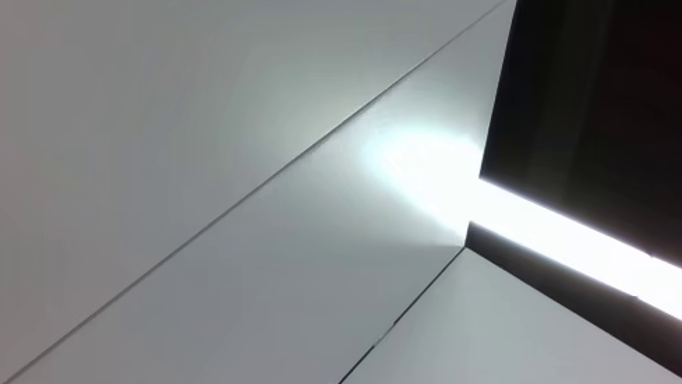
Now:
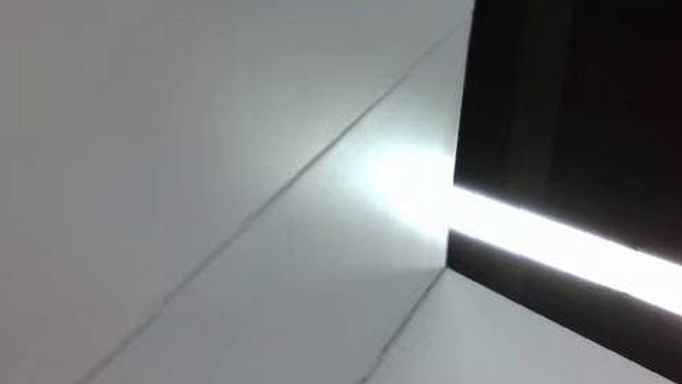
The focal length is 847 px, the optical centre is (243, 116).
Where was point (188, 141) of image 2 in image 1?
[223, 83]
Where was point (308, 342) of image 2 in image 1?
[322, 305]
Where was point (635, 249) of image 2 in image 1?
[651, 254]
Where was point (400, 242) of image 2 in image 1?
[422, 215]
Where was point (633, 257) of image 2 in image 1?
[649, 262]
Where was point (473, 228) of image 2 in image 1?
[492, 222]
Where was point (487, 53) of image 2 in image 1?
[518, 45]
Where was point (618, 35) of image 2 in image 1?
[654, 36]
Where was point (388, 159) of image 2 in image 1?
[418, 129]
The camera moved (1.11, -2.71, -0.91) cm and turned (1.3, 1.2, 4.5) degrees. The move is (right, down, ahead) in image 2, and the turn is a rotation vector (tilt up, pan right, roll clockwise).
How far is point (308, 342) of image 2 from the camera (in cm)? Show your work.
Match in image 1: (322, 305)
Lens distortion: small
Corrected for the turn = (322, 305) rotated by (-1.3, -1.2, -4.5) degrees = (320, 319)
Disparity in y = 319 - 342 = -23 px
Pixels from centre = 319 - 116 = 203 px
Depth = (focal length × move down - pixels from centre × move ahead) / disparity = (847 × (-2.71) - 203 × (-0.91)) / (-23) = (-2295.37 - (-184.73)) / (-23) = -2110.64 / (-23) = 91.8 cm
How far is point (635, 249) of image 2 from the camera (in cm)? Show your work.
Match in image 1: (651, 254)
Lens distortion: small
Corrected for the turn = (651, 254) rotated by (-1.3, -1.2, -4.5) degrees = (641, 241)
Disparity in y = 241 - 249 = -8 px, too small to triangulate
Depth by eye ≈ 264.6 cm
